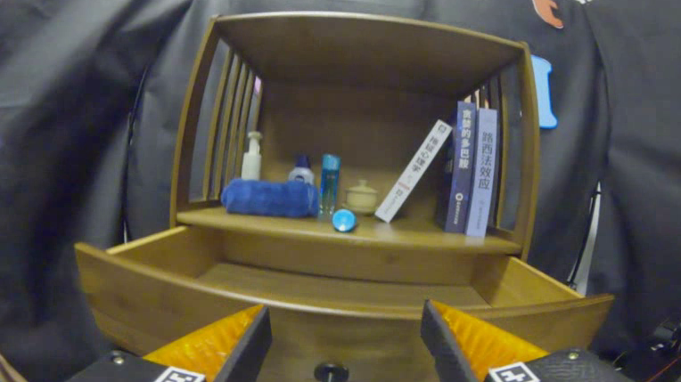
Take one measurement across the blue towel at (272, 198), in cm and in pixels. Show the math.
Real span ≈ 16.8 cm
Endpoints: (221, 196), (318, 200)
Span in the image = √((318 − 221)² + (200 − 196)²) = 97 px
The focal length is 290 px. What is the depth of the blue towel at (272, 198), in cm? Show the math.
Depth = focal length × real span ÷ span in the image = 290 × 16.8 ÷ 97 = 50.2 cm
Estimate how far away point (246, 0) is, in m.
0.73
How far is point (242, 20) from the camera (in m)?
0.38
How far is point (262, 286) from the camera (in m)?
0.42
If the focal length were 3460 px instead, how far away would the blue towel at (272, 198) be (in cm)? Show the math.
Depth = focal length × real span ÷ span in the image = 3460 × 16.8 ÷ 97 = 599.3 cm
